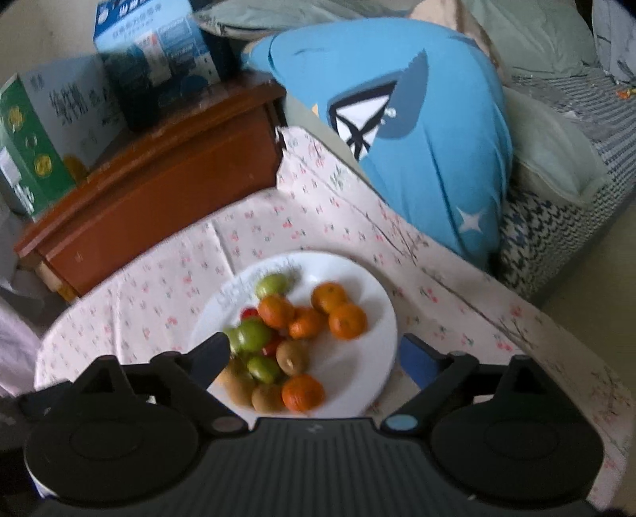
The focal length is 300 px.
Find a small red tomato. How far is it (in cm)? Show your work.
Location: (270, 348)
Opposite edges: (265, 356), (282, 337)
Apparent span = √((282 - 265)² + (356 - 337)²) = 25 px
True span ≈ 2.3 cm
Distance = focal length · true span / apparent span = 300 · 2.3 / 25 = 27.6 cm
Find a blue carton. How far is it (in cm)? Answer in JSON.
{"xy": [158, 58], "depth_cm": 41.1}
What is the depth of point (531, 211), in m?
0.261
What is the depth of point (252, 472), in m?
0.042
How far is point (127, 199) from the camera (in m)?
0.366
